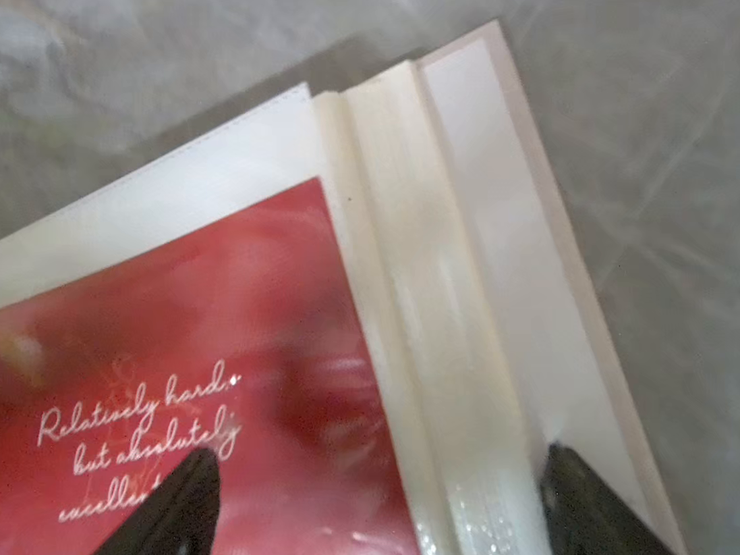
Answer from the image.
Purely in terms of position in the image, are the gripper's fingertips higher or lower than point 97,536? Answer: higher
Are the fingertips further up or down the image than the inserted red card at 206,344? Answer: down
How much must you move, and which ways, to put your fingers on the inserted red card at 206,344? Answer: 1.8 inches left, then 0.3 inches up, then 1.1 inches forward
